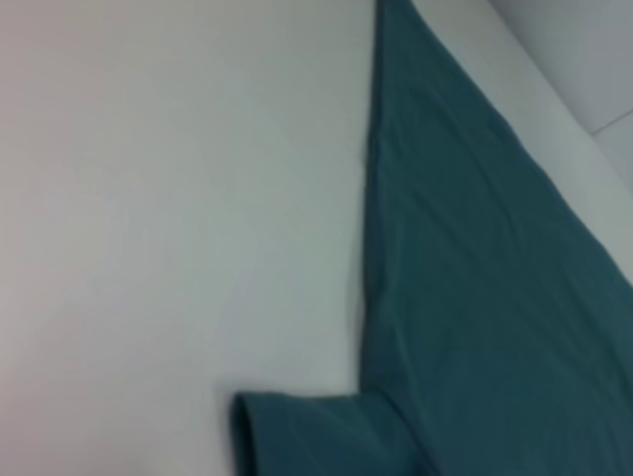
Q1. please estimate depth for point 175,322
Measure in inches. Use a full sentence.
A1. The z-distance from the camera to point 175,322 is 9.5 in.

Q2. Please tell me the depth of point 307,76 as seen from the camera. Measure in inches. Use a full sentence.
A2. Measured from the camera, point 307,76 is 16.3 in away.

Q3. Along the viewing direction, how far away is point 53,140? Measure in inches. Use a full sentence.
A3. Point 53,140 appears at a camera distance of 9.4 in.

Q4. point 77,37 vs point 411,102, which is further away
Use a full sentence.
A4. Between point 77,37 and point 411,102, the object deeper in the scene is point 411,102.

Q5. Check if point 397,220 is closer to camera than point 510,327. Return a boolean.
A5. True

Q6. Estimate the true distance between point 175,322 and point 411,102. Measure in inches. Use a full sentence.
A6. Going straight from point 175,322 to point 411,102 covers 12.6 in.

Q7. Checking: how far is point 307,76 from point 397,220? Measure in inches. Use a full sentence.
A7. The straight-line distance between point 307,76 and point 397,220 is 3.6 in.

